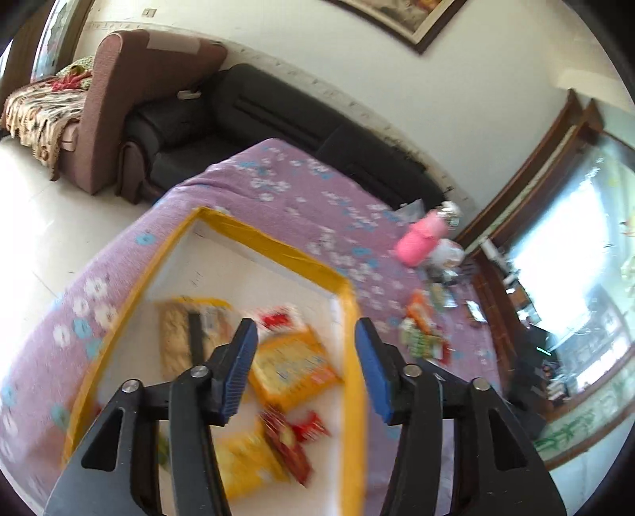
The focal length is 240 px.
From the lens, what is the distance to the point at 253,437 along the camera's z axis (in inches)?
5.90

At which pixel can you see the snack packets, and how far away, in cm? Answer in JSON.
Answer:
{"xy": [293, 369], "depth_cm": 22.1}

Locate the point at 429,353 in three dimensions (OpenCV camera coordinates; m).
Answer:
(0.213, 0.160, 0.364)

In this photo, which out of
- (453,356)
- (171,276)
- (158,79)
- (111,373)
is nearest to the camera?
(111,373)

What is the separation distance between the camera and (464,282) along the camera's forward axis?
1.895 feet

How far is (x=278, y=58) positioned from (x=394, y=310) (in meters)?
1.729

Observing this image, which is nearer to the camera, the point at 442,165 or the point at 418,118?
the point at 418,118

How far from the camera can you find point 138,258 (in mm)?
213

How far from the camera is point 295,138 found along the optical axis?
1367mm

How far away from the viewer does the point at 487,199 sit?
1.635 meters

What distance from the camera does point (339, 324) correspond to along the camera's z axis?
0.315 m

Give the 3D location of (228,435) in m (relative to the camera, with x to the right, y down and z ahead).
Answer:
(-0.065, 0.146, 0.159)

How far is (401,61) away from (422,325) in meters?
1.707

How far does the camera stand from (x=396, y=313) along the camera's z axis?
1.360 ft

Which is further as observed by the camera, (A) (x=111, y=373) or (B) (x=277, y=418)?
(B) (x=277, y=418)

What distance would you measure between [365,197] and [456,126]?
1395 millimetres

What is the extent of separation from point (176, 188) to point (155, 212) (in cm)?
6.8

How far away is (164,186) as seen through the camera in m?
1.020
